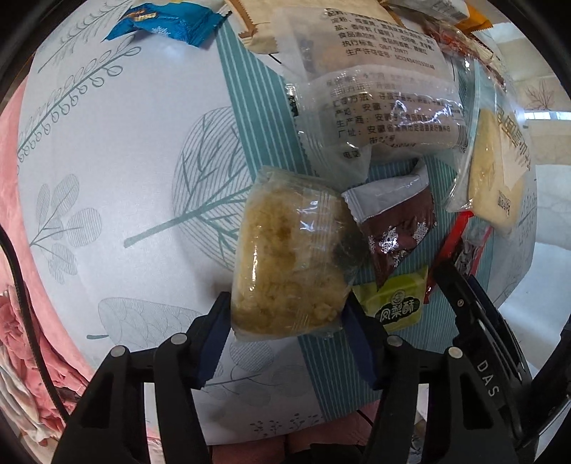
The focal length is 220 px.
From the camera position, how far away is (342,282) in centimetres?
9.9

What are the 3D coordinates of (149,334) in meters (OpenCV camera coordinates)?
(-0.088, 0.060, 0.115)

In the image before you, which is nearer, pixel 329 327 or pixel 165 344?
pixel 165 344

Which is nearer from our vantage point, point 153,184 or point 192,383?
point 192,383

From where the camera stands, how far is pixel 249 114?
0.099 meters

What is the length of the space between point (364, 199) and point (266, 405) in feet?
0.554

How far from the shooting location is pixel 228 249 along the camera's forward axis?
4.42 inches

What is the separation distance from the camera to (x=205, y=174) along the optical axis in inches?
4.02

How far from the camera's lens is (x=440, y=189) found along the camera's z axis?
125 millimetres

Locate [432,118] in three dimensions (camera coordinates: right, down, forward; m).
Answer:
(0.067, -0.056, 0.071)

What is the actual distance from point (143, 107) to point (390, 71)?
0.407ft

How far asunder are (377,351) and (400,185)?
2.99 inches

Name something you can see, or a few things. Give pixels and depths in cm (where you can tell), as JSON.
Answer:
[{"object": "green packet", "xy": [396, 307], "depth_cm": 12.8}, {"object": "clear printed wrapper", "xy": [385, 118]}]

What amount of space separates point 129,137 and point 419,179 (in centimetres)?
16.1

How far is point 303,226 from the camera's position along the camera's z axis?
0.091 metres

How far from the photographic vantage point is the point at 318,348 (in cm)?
13.7

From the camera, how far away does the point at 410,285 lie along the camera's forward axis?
12.6 cm

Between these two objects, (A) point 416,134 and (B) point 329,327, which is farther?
(B) point 329,327
